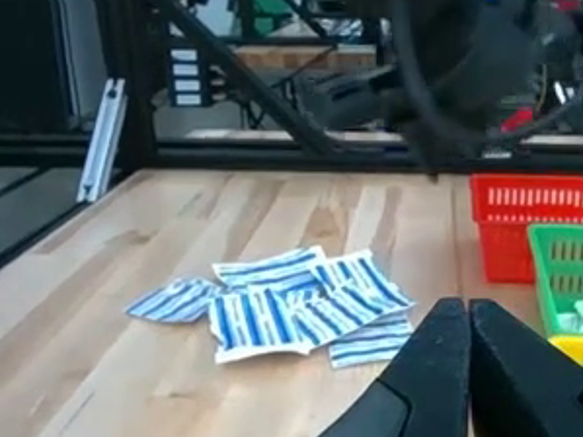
Identify the one closer to the camera: the spot at pixel [155, 104] or the spot at pixel [353, 363]. Answer in a sentence.
The spot at pixel [353, 363] is closer to the camera.
Identify the one closer to the camera: the spot at pixel [231, 184] or the spot at pixel [490, 293]. Answer in a sentence.
The spot at pixel [490, 293] is closer to the camera.
Identify the one closer to the camera: the spot at pixel [295, 428] or the spot at pixel [299, 342]. Answer in a sentence.
The spot at pixel [295, 428] is closer to the camera.
I want to know how far the spot at pixel [517, 303] is from the camera. Answer in cm. Round it. Tell me briefly.
45 centimetres or so.
